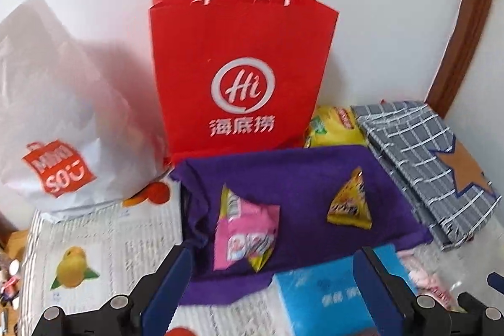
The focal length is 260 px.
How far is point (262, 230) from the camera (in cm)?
28.4
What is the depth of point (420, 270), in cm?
30.2
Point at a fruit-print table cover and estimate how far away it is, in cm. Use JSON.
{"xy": [80, 247], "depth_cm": 28.9}
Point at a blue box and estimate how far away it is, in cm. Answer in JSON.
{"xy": [327, 298], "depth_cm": 23.4}
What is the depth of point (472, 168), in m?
0.450
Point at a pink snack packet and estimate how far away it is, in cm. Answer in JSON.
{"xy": [245, 237], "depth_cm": 27.6}
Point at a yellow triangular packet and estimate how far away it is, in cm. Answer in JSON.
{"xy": [350, 205], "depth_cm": 35.7}
